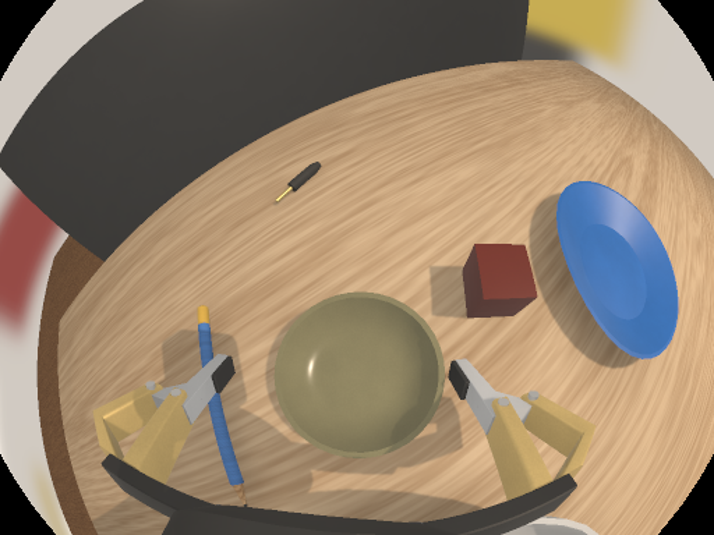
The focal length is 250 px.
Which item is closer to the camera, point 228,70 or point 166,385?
point 166,385

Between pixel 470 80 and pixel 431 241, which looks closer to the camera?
pixel 431 241

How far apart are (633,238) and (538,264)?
0.418ft

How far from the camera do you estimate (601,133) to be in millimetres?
209

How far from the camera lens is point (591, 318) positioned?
0.378 feet

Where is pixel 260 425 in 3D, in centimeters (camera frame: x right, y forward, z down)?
(-5.7, 12.0, 9.3)

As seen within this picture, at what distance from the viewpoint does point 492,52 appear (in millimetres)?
559

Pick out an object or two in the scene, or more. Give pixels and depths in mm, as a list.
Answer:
- bowl [359,375]: 125 mm
- block [498,280]: 110 mm
- plate [618,268]: 121 mm
- pen [219,410]: 120 mm
- plug [300,180]: 198 mm

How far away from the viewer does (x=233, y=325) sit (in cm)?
15.3

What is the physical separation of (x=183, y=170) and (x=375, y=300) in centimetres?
51.3

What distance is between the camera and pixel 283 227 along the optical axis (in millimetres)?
186

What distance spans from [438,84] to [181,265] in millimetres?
394

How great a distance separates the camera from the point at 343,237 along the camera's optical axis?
17.3 cm

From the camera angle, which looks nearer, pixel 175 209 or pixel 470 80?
pixel 175 209

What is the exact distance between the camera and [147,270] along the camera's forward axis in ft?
0.633

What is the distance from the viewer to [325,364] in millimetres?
130

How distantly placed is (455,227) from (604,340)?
0.140m

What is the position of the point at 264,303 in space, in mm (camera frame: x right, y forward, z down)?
(-62, 157, 24)
